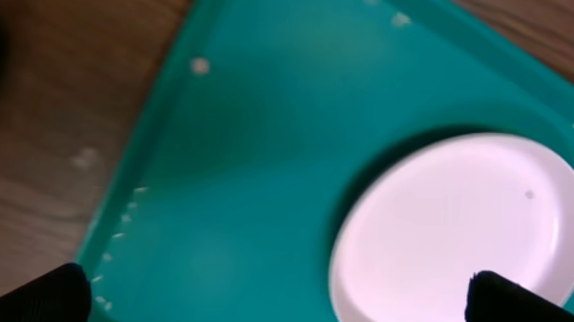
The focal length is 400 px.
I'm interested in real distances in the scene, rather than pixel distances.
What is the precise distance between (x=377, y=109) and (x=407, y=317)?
16.9 cm

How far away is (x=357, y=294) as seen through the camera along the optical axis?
11.47 inches

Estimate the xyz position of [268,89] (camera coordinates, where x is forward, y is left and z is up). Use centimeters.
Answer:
(23.6, 1.1, 4.3)

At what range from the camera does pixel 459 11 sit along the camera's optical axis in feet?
0.727

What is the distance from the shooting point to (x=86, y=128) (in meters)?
0.233

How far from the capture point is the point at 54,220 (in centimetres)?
25.0

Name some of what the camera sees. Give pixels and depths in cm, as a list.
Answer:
- white plate [462, 243]: 29.3 cm
- teal tray [254, 145]: 24.8 cm

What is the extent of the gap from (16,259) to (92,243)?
55 mm

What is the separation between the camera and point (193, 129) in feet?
0.784

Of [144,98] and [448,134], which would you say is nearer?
[144,98]

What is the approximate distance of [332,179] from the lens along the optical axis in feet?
0.864

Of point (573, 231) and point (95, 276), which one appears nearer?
point (95, 276)

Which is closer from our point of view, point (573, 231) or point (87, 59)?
point (87, 59)

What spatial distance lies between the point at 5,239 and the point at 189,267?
118 mm

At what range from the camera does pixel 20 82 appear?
0.718 feet

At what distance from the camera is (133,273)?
268mm

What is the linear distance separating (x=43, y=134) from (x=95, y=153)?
31 millimetres

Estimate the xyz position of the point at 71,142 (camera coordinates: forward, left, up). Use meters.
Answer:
(0.234, 0.129, 0.011)
